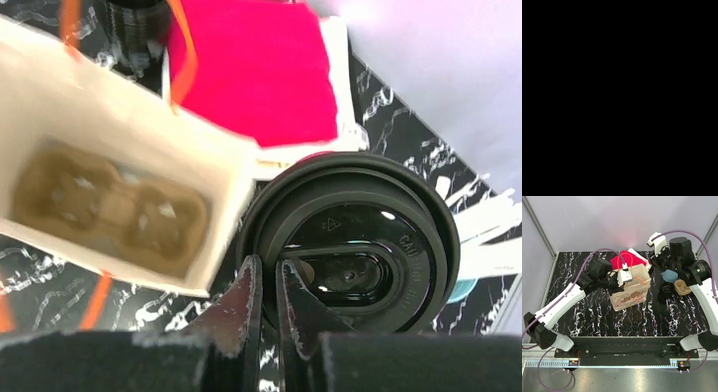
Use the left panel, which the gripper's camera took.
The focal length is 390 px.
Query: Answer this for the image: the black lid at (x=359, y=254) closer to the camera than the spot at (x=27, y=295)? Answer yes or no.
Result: Yes
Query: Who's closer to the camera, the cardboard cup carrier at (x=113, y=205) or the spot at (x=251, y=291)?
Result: The spot at (x=251, y=291)
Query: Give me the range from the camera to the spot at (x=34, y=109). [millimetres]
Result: 356mm
